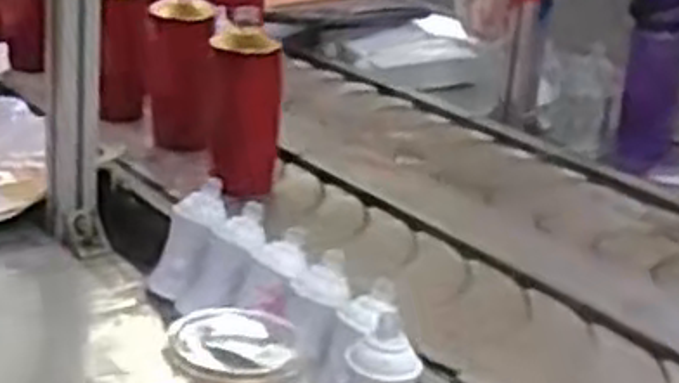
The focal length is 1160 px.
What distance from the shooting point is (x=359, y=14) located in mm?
2037

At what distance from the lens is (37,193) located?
1.212 meters

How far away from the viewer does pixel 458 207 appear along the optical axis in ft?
4.267

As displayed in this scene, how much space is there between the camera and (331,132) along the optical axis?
1.505 metres

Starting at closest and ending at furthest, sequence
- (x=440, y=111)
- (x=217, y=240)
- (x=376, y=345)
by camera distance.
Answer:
(x=376, y=345) < (x=217, y=240) < (x=440, y=111)

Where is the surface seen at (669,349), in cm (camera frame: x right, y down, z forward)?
(28.5, 13.7, 102.4)

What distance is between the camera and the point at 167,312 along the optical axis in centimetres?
109.5

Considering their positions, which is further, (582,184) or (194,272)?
(582,184)

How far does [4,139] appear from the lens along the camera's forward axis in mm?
1461

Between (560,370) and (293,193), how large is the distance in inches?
16.54

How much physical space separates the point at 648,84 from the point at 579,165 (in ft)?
0.747

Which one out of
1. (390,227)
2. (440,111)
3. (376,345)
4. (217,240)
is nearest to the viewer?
(376,345)

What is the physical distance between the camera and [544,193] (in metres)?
1.371

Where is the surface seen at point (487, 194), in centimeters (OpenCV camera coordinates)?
(17.1, 0.4, 136.0)

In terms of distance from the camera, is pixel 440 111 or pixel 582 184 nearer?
pixel 582 184

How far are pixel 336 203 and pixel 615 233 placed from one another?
30.5cm

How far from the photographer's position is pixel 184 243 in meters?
1.101

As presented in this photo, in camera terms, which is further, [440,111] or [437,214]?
[440,111]

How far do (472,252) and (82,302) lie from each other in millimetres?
389

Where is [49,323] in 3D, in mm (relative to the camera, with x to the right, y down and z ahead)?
(-269, 122, 1058)

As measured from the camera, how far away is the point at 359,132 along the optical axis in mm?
1512

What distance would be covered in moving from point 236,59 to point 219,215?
0.794 feet

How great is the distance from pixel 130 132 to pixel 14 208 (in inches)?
13.49
